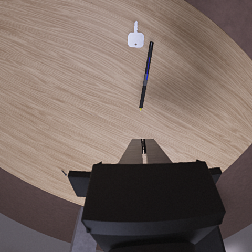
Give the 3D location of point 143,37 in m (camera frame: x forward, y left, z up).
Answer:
(0.238, -0.028, 0.148)

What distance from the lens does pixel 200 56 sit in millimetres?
250

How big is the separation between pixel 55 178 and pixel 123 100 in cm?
33.9

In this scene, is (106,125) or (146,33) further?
(106,125)

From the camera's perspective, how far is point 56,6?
8.19 inches

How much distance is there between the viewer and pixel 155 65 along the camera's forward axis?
0.266m

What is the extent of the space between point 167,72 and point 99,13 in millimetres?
161

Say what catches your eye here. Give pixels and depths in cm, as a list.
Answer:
- pen (146, 74): 26.9 cm
- key (135, 37): 23.9 cm

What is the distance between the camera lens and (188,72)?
0.268m

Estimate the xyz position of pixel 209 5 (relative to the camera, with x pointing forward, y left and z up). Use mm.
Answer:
(686, -513, 752)

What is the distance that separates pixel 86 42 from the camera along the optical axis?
9.73 inches

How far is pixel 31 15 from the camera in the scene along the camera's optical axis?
0.212 meters

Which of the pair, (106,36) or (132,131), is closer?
(106,36)

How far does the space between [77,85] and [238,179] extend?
2.081 meters

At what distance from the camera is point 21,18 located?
213 millimetres

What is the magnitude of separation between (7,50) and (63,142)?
259 millimetres

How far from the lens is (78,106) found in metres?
0.316
